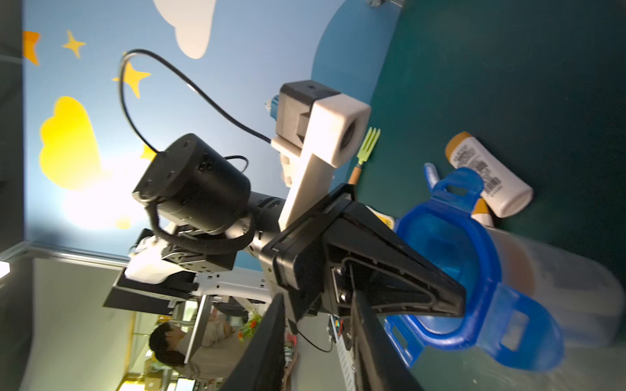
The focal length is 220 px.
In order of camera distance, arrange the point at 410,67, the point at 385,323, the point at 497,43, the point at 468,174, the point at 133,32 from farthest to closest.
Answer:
the point at 133,32 > the point at 410,67 > the point at 497,43 > the point at 385,323 > the point at 468,174

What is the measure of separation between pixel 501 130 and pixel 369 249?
0.843ft

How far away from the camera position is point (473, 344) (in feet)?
0.373

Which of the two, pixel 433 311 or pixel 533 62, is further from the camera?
pixel 533 62

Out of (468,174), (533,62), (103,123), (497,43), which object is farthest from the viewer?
(103,123)

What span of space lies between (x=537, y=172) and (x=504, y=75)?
0.132 m

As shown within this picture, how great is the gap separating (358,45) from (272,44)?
25.8 centimetres

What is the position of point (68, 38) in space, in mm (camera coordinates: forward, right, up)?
(559, -629, 343)

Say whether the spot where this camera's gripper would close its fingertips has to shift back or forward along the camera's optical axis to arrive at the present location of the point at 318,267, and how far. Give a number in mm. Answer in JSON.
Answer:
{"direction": "forward", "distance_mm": 43}

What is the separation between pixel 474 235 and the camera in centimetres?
12.4

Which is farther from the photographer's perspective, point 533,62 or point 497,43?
point 497,43

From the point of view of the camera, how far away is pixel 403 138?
0.461 m

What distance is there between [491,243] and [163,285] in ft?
1.511

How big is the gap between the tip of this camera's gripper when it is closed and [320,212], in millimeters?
68

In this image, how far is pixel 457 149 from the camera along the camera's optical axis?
0.963 feet

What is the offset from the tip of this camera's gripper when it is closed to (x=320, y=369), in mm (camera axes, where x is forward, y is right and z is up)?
(490, 17, -415)

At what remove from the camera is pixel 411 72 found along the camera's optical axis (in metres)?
0.490

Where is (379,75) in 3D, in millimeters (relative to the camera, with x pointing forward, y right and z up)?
(658, 198, 299)

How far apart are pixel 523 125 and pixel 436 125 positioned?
0.449ft

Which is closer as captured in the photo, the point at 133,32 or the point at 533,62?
the point at 533,62

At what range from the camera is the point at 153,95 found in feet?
2.057

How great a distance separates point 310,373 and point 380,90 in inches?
31.10

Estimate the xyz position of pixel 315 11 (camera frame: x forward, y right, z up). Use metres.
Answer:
(0.626, 0.006, 0.455)

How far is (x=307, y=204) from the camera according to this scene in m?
0.151

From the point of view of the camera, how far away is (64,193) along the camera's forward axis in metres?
0.668

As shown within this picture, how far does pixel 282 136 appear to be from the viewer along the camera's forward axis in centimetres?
13.3

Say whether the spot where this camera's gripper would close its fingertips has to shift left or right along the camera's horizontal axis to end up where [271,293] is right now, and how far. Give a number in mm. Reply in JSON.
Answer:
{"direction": "left", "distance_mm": 28}
